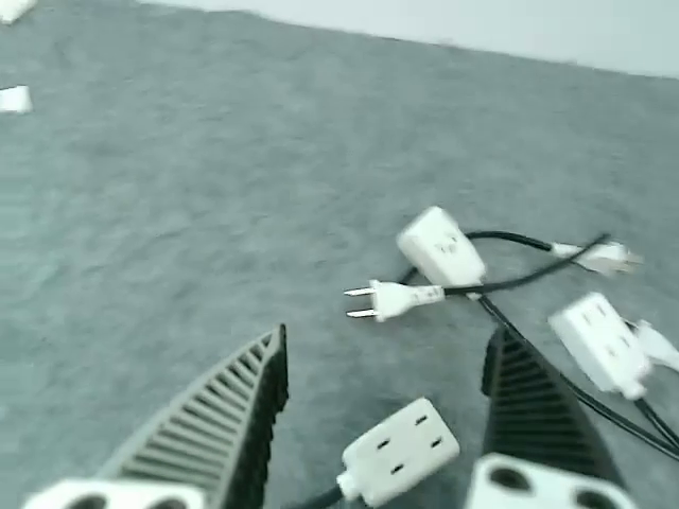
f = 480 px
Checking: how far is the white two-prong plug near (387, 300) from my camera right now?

26.6 cm

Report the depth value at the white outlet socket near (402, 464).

20.5 cm

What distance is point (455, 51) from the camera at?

44.4 cm

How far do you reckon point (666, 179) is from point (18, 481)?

46.3 cm

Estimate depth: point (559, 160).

37.4 cm

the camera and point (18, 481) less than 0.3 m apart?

yes

